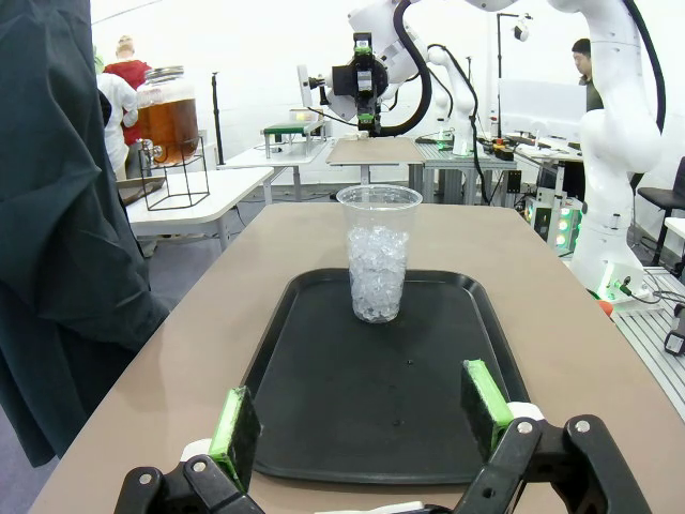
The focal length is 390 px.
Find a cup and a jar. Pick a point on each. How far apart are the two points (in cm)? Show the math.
Cup: at (377, 254), depth ≈ 40.5 cm
Jar: at (170, 114), depth ≈ 85.1 cm
Difference across the image ≈ 58.9 cm
Depth difference = 85.1 - 40.5 = 44.6 cm
Straight-line distance = sqrt(difference across the image^2 + depth difference^2) = sqrt(58.9^2 + 44.6^2) = 73.9 cm
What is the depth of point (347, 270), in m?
0.555
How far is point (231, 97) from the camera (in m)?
3.248
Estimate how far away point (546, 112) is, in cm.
208.0
